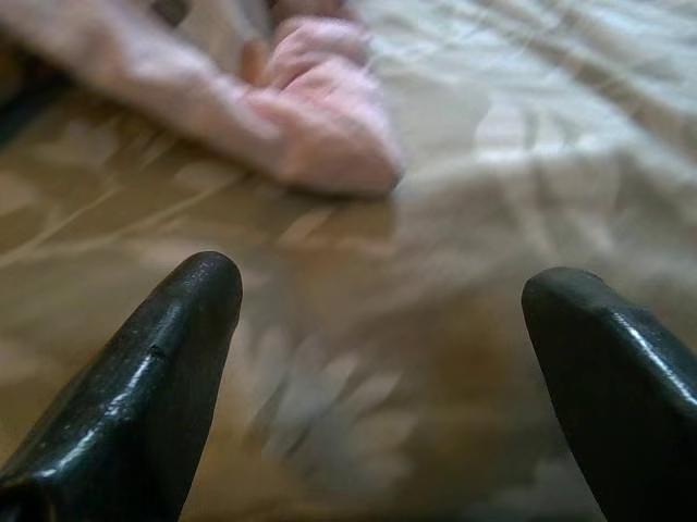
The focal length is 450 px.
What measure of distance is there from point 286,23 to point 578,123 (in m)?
0.13

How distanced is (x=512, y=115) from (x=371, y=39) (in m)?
0.08

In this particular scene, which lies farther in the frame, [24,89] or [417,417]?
[24,89]

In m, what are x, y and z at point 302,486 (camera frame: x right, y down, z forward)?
(-0.015, 0.072, 0.138)

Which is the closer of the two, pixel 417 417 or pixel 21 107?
pixel 417 417

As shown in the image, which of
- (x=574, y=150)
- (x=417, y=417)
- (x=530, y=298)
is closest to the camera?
(x=530, y=298)

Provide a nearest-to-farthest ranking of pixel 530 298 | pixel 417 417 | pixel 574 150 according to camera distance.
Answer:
1. pixel 530 298
2. pixel 417 417
3. pixel 574 150

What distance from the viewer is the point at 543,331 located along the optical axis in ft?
0.30

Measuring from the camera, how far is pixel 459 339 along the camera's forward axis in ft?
0.45

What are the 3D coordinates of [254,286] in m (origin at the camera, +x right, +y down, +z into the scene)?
(-0.030, 0.008, 0.141)

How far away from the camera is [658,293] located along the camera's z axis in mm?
142

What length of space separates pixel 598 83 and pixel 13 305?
243mm

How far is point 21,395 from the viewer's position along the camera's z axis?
0.13 metres

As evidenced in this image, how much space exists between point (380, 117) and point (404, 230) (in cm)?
4.3

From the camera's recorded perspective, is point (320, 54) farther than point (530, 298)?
Yes

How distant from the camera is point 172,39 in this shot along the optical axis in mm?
156

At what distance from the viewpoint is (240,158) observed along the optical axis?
0.485 feet

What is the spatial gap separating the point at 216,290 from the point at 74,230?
89mm

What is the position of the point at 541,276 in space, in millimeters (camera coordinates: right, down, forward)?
(43, 4, 96)

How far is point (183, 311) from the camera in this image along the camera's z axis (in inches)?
2.89

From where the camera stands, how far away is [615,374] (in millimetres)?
69

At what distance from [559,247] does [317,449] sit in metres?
0.10

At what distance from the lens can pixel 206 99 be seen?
0.469 ft
